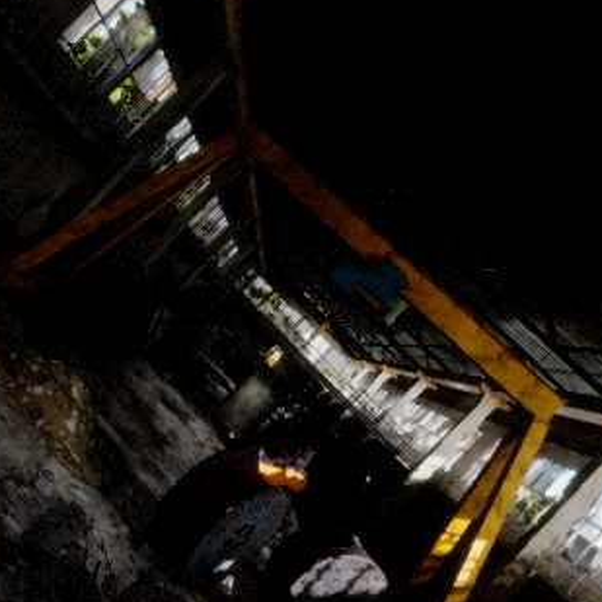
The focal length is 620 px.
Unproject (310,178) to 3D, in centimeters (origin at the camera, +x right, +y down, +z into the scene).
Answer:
(18, -296, 1473)

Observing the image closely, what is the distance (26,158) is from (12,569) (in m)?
12.9

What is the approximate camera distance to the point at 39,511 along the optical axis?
7.77 m

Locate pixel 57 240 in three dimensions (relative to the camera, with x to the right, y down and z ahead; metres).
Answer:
(-5.41, -1.35, 13.09)

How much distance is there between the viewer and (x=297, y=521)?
21.9 metres

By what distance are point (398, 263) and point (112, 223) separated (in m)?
14.1

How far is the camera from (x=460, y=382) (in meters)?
27.5

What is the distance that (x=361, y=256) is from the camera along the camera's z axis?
14546 millimetres

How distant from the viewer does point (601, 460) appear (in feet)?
48.6

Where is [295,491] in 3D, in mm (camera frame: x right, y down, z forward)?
(-374, 6079, 21626)

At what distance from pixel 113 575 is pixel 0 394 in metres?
3.18

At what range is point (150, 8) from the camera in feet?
51.1

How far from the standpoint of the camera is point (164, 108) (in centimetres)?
1468

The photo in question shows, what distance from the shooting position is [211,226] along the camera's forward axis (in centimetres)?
4325

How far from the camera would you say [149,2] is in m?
15.3
